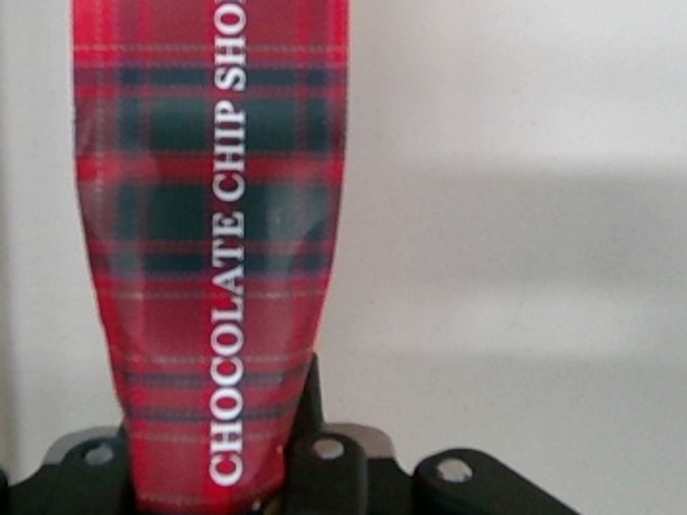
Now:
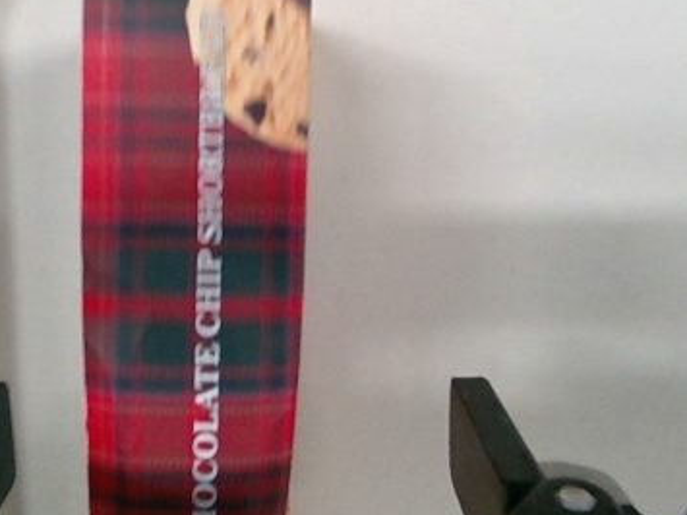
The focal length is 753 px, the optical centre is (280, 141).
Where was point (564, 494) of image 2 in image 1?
on the gripper
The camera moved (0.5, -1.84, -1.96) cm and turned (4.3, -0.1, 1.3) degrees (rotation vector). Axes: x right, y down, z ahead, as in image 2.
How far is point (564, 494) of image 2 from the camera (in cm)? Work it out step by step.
Same point in image 1: it moves with the camera, so can't triangulate
Depth by eye ~ 10.3 cm
